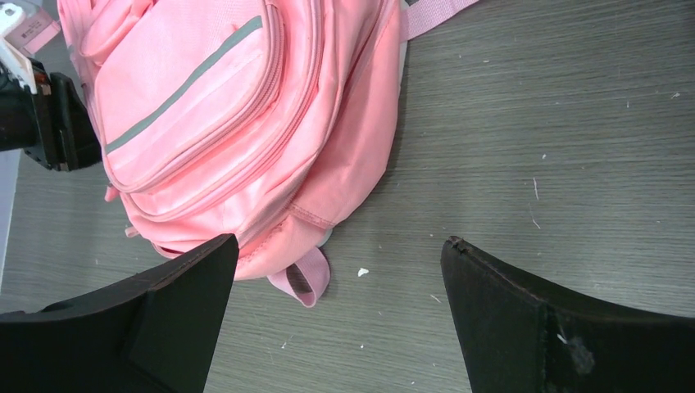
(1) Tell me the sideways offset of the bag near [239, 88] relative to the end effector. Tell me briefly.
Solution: I'd say 67 mm left.
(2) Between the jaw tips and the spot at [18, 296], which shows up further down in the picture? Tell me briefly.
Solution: The spot at [18, 296] is further down in the picture.
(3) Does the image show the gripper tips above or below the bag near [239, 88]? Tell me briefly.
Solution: In the image, the gripper tips are below the bag near [239, 88].
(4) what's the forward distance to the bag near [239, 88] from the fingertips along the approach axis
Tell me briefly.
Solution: 132 mm.
